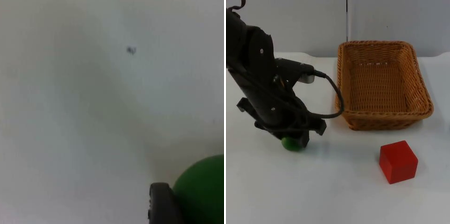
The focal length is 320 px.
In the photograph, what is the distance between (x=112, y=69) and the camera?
0.138m

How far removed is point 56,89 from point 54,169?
0.035 m

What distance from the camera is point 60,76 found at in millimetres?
138

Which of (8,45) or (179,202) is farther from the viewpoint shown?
(8,45)

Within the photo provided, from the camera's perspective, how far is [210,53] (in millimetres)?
139

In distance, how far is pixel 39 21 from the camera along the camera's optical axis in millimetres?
136

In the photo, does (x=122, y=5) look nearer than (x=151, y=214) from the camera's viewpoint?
No

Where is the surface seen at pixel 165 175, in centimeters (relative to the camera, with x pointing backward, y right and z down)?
(-14.2, 2.3, 2.8)

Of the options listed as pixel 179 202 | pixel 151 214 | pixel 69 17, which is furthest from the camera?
pixel 69 17

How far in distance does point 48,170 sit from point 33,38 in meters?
0.057

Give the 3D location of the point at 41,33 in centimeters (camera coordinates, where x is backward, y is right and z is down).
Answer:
(-13.6, -3.0, -3.3)

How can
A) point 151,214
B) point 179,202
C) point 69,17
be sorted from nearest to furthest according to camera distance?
point 151,214 < point 179,202 < point 69,17

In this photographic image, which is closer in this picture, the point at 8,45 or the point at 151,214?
the point at 151,214

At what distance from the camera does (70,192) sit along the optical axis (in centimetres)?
14.1

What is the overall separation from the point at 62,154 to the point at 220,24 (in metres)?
0.087

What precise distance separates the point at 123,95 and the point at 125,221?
0.056m

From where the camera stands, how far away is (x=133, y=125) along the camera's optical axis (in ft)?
0.459

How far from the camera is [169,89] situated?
139mm

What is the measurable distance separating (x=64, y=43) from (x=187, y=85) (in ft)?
0.183

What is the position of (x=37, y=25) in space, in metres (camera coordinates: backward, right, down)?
(-0.136, -0.031, -0.036)

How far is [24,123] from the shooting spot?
0.139 m

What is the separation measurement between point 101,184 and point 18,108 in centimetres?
4.9

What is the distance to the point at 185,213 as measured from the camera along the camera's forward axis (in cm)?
11.1
